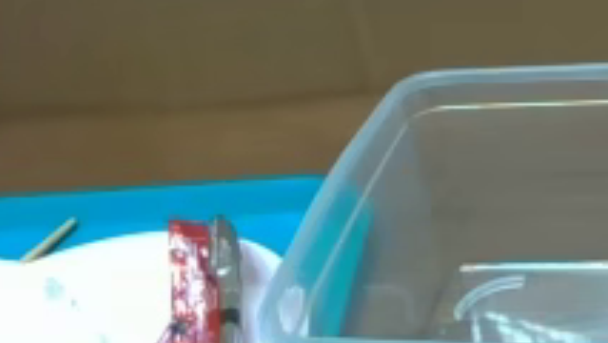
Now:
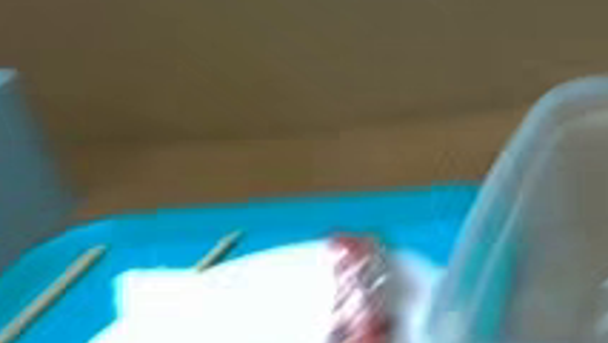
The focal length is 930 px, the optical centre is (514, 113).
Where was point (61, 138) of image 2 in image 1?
out of view
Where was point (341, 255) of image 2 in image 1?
[181, 244]
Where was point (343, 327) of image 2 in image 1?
[182, 319]
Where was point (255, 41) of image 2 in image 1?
[99, 19]
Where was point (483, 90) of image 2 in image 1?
[341, 77]
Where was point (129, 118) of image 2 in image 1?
out of view
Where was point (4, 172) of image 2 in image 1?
out of view
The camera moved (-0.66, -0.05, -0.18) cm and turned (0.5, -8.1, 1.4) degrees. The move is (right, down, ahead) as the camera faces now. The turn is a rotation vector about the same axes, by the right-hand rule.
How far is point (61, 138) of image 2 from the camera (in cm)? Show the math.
Same point in image 1: out of view, so can't triangulate
Depth by eye ≈ 75.7 cm
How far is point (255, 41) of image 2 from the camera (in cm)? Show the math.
Same point in image 1: (99, 19)
Lens distortion: small
Corrected for the turn = (99, 19) rotated by (-0.5, 8.1, -1.4) degrees = (247, 40)
Disparity in x = 247 - 255 = -8 px, too small to triangulate
Depth by eye ≈ 68.3 cm
